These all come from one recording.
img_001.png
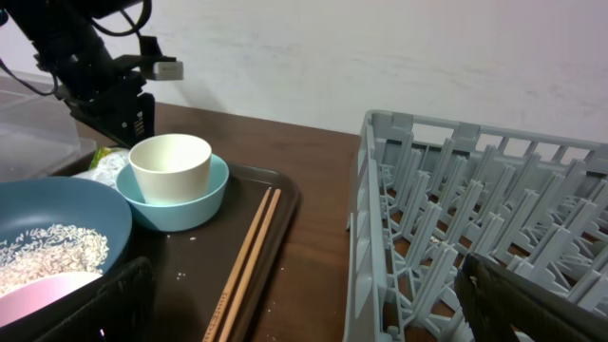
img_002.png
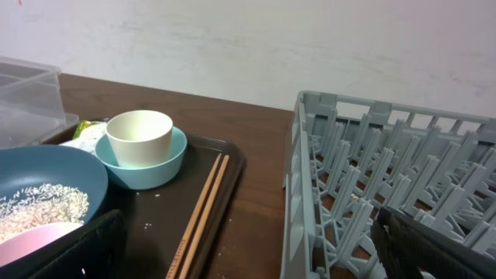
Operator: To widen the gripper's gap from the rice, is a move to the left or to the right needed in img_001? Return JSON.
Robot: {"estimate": "right"}
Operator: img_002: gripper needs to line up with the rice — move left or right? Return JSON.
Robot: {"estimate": "left"}
